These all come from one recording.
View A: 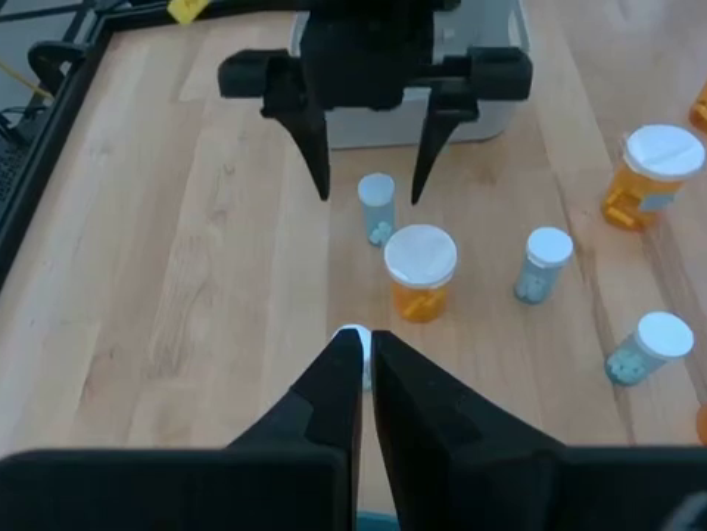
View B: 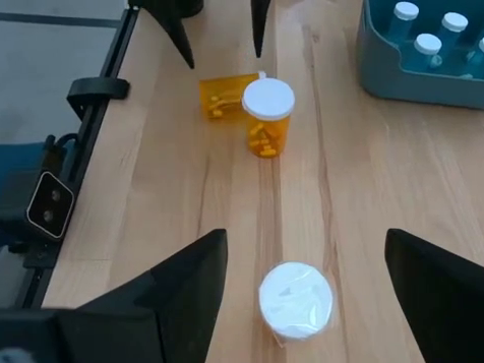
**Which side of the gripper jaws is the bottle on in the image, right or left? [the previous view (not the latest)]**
Right

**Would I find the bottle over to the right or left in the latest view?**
Right

